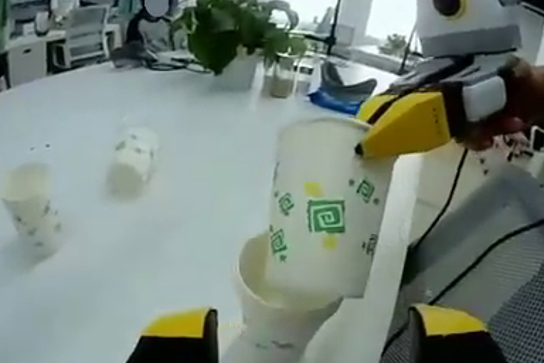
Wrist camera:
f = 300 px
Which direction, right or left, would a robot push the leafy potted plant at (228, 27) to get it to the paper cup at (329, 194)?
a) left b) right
b
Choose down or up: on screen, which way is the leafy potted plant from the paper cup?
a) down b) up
b
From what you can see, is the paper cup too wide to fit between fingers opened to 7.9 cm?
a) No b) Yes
a
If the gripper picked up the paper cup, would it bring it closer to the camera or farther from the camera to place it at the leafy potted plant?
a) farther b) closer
a
